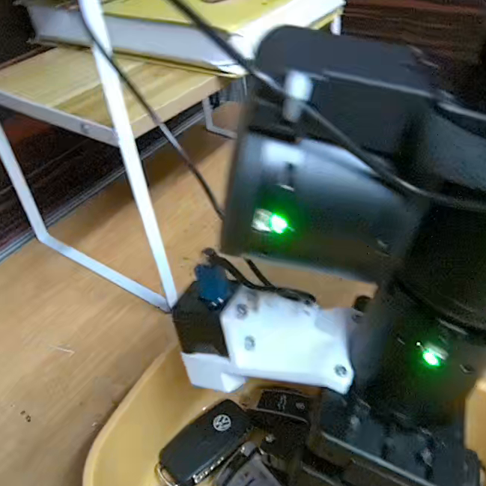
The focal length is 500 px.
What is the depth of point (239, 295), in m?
0.233
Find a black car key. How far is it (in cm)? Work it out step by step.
Position in the image: (215, 434)
Opposite edges: (163, 481), (241, 408)
Size in pixels = sqrt((241 - 163)**2 + (481 - 408)**2) = 107 px
Real size ~ 6.8 cm
Depth = focal length * real size / size in pixels = 500 * 6.8 / 107 = 31.8 cm
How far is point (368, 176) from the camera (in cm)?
13.6
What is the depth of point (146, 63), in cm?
41.9
